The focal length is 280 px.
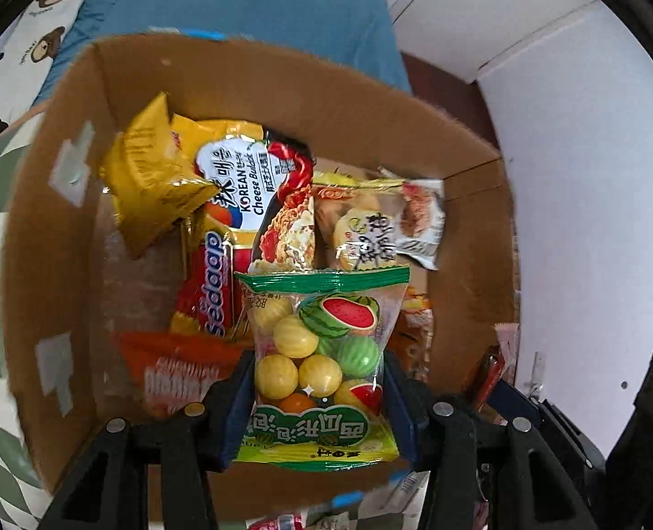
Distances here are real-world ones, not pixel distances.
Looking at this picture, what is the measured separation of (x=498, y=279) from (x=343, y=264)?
145 mm

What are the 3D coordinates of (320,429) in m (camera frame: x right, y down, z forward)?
(-0.002, 0.061, 0.091)

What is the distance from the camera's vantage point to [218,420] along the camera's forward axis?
0.07m

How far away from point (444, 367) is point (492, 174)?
197 millimetres

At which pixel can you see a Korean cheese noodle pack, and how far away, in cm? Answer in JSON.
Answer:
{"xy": [247, 182], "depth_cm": 17.8}

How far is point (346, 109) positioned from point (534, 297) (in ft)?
5.87

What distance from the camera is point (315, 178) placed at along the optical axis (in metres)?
0.22

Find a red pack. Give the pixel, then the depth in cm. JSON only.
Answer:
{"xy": [215, 291], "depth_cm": 16.3}

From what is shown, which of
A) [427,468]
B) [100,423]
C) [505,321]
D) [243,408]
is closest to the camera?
[427,468]

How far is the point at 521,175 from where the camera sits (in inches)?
54.91

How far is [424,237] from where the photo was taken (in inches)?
9.69

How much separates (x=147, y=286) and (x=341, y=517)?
0.35 meters

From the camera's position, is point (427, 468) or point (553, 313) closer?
point (427, 468)

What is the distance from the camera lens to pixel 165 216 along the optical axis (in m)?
0.15

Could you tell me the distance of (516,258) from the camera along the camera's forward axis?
208mm

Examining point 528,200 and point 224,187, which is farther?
point 528,200

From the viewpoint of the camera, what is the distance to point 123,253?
0.17 metres

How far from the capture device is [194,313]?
16.3 cm

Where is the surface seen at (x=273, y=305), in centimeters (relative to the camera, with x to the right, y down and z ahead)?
(-2.1, 1.6, 10.6)

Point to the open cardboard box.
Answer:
(42, 255)
